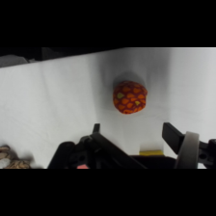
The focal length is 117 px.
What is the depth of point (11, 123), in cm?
29.0
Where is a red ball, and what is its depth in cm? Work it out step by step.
Location: (129, 96)
Edge pixels: (113, 97), (146, 97)
Apparent size = 146 - 113 = 33 px
Real size: about 6.1 cm
Distance = focal length * real size / apparent size = 117 * 6.1 / 33 = 21.6 cm
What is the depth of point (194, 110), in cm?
25.9
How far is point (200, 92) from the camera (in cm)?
24.8
